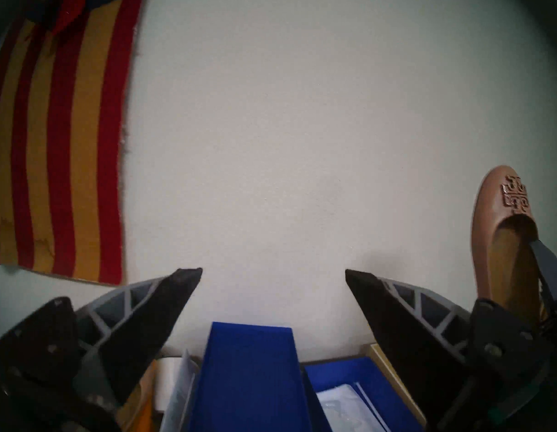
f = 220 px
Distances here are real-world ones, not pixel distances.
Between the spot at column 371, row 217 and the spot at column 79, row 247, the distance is 557 millimeters.
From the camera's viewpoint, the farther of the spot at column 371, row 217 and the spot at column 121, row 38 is the spot at column 371, row 217.
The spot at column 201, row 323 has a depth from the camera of 447 millimeters.
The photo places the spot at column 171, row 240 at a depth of 382 millimeters.
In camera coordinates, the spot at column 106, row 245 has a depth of 352 millimeters.
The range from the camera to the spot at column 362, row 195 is 427 millimeters.
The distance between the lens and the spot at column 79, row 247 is 344 millimeters.
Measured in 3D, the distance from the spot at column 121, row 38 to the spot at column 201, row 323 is 531 millimeters.
